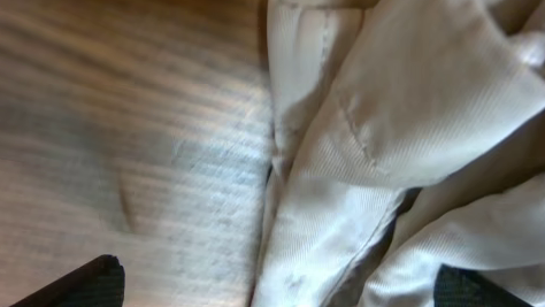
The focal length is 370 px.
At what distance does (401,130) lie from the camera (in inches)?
2.97

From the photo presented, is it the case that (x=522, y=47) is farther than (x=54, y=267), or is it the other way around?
(x=54, y=267)

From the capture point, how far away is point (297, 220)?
9.6 cm

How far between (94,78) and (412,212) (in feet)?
0.26

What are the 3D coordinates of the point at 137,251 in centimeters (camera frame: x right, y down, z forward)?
(-3.9, 2.8, 11.0)

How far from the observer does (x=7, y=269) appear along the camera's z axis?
11.3 cm

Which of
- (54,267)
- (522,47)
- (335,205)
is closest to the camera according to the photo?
(522,47)

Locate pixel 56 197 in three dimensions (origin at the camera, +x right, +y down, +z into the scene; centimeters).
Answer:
(-5.5, 1.1, 9.7)

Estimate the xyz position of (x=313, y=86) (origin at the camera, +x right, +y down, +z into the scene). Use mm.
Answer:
(9, -14, 80)

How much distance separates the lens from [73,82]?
79mm

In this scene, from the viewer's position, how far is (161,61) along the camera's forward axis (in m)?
0.08

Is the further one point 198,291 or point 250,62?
point 198,291

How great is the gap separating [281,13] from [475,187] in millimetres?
61

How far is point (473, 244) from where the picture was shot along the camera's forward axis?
8.7cm

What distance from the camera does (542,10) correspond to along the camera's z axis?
0.228ft

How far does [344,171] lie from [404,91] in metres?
0.02

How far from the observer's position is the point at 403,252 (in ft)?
0.31

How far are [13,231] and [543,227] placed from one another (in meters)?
0.13

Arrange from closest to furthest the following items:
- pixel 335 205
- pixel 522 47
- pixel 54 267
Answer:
pixel 522 47
pixel 335 205
pixel 54 267

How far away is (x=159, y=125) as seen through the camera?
0.09 meters

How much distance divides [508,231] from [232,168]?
0.07 metres

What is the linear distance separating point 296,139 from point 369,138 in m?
0.02

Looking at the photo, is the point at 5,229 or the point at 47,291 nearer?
the point at 47,291
